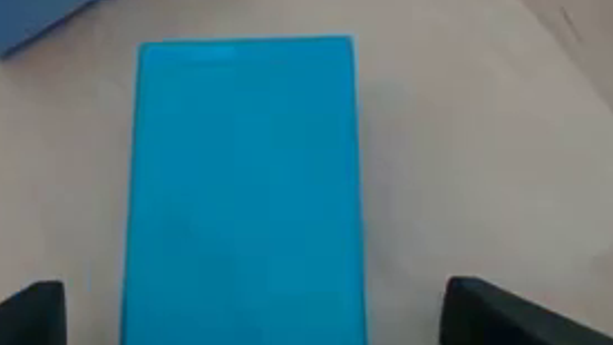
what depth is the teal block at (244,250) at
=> 10.3 cm
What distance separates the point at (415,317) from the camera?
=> 11.6 cm
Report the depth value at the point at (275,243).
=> 10.3 cm
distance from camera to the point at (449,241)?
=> 12.0 cm
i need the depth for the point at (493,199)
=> 12.3 cm
